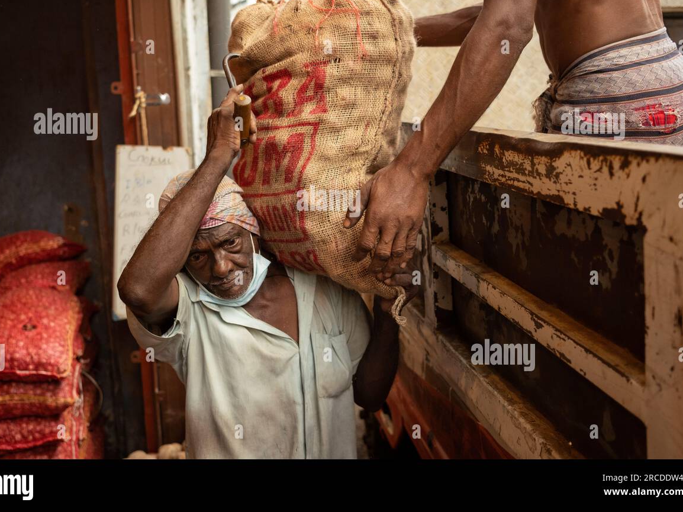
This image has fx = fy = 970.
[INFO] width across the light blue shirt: 0.4 metres
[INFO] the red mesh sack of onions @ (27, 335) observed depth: 2.8 metres
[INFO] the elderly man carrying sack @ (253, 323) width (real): 0.5 metres
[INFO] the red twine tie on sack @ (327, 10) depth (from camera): 1.8 metres
